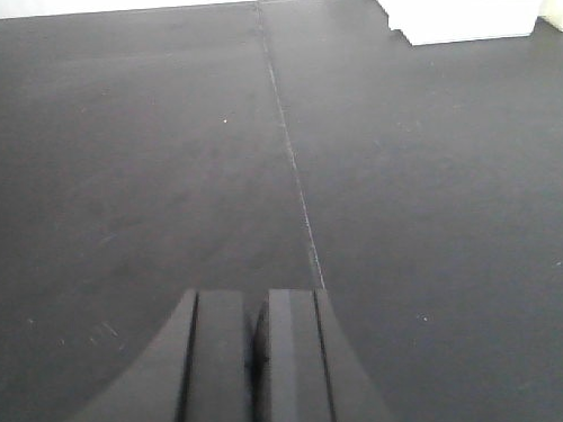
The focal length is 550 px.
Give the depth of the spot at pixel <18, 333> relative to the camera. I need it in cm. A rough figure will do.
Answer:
about 29 cm
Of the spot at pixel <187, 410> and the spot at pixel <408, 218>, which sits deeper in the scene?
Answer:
the spot at pixel <408, 218>
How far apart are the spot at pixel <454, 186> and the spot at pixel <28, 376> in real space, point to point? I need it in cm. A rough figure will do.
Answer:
about 29 cm
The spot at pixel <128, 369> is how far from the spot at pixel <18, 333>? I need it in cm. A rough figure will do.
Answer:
about 24 cm
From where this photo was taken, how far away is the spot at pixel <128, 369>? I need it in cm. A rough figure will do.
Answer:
about 9 cm
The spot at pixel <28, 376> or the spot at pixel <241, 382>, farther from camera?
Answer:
the spot at pixel <28, 376>
